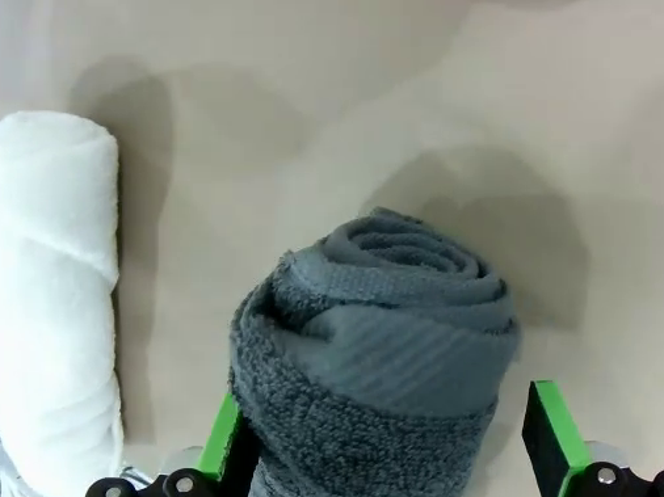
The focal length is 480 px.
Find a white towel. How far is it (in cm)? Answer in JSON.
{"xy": [49, 163], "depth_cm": 14.4}
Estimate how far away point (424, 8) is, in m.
0.14
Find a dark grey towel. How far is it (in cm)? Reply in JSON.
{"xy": [375, 345], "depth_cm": 10.0}
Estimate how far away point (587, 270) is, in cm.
15.0
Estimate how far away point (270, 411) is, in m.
0.10
